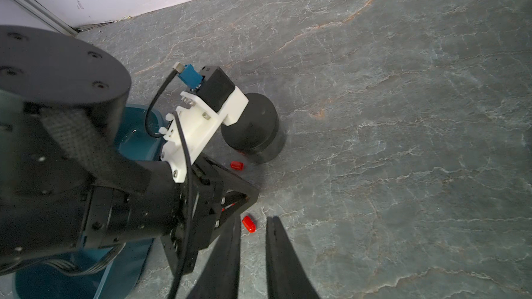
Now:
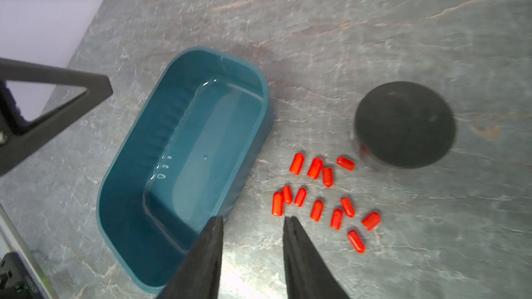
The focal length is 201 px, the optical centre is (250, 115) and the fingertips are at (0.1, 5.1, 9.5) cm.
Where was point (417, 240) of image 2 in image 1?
[289, 206]
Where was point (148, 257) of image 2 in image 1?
out of view
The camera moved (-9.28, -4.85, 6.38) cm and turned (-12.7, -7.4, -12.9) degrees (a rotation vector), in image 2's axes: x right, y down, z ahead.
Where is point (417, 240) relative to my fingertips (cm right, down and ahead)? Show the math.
In image 1: (289, 206)
Lens distortion: small
Without the rotation = (289, 206) rotated by (12.7, 7.4, 12.9) degrees = (297, 167)
Disparity in x = 297 - 417 = -120 px
Pixels from centre = 297 - 250 = 47 px
Depth = (focal length * move right - pixels from centre * move ahead) / disparity = (201 * (-9.28) - 47 * 6.38) / (-120) = (-1865.28 - 299.86) / (-120) = -2165.14 / (-120) = 18.0 cm
Right of the camera ~ 15.0 cm
Down from the camera ~ 10.5 cm
Offset = (right, down, depth) - fingertips = (15.0, 10.5, 18.0) - (0.1, 5.1, 9.5) = (14.9, 5.4, 8.5) cm
Would the fingertips close on that exact spot? no
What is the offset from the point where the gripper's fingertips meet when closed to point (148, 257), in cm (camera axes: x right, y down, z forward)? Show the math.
In image 1: out of view, so can't triangulate
Estimated depth ~ 22.7 cm
Right of the camera ~ -11.6 cm
Down from the camera ~ 15.0 cm
Offset = (right, down, depth) - fingertips = (-11.6, 15.0, 22.7) - (0.1, 5.1, 9.5) = (-11.7, 9.9, 13.2) cm
Would the fingertips close on that exact spot? no
